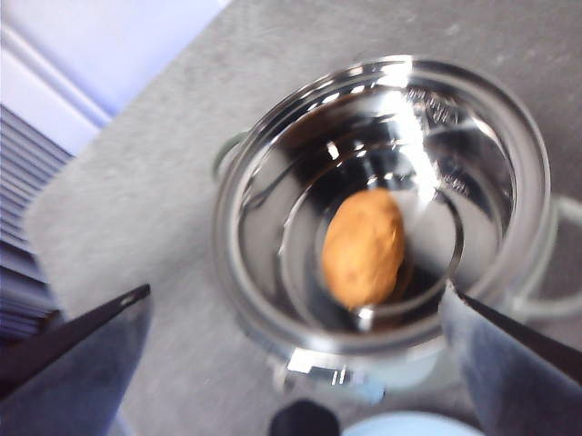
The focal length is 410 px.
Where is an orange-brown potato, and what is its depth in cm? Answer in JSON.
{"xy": [362, 254], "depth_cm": 29.8}
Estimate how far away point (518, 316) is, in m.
0.235
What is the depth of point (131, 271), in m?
0.524
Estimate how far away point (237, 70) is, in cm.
63.7
